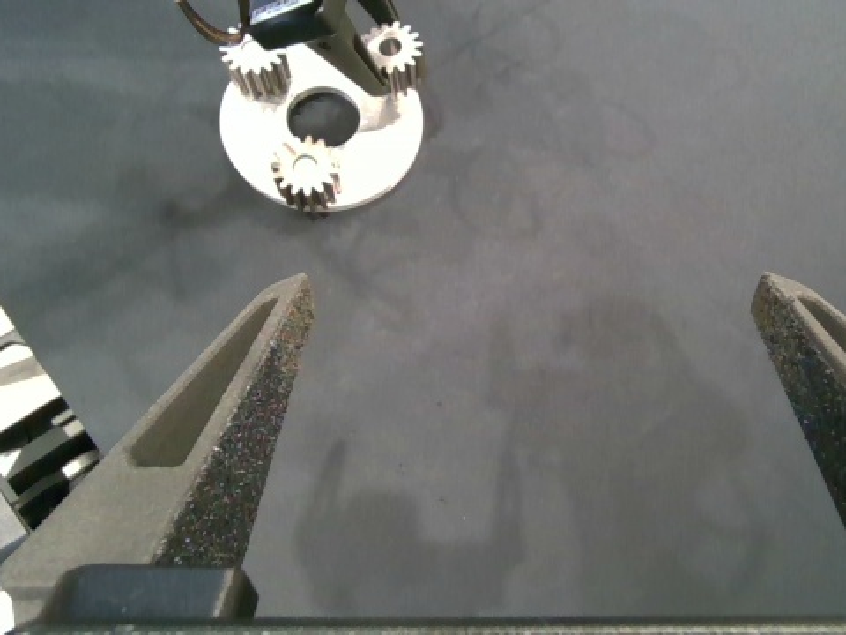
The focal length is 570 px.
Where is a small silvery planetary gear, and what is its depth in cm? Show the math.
Location: (254, 64)
Endpoints: (232, 80), (284, 56)
Apparent span = sqrt((284 - 232)^2 + (80 - 56)^2) = 57 px
Actual span: about 4.0 cm
Distance from the camera = focal length * actual span / apparent span = 570 * 4.0 / 57 = 40.0 cm
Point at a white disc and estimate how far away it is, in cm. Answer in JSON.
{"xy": [376, 156], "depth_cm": 39.5}
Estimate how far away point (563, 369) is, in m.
0.38
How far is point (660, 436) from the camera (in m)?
0.38
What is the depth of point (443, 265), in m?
0.39
